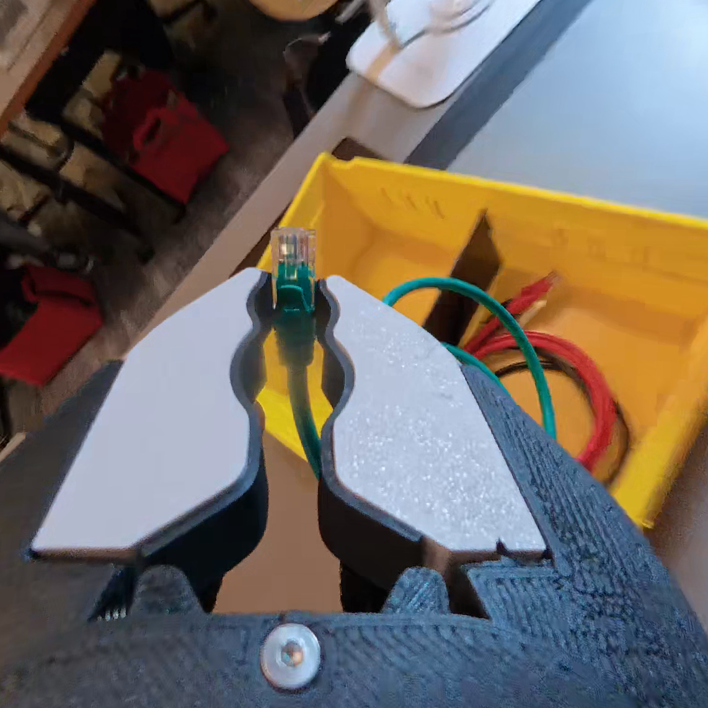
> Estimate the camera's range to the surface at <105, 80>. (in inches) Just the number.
96.7
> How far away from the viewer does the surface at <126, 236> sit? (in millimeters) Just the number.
1997
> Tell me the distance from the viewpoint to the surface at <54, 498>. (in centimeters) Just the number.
6.6
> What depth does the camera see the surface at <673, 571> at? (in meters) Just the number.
0.322
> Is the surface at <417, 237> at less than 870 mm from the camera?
Yep
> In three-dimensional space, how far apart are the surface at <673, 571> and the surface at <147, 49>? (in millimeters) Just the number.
2246
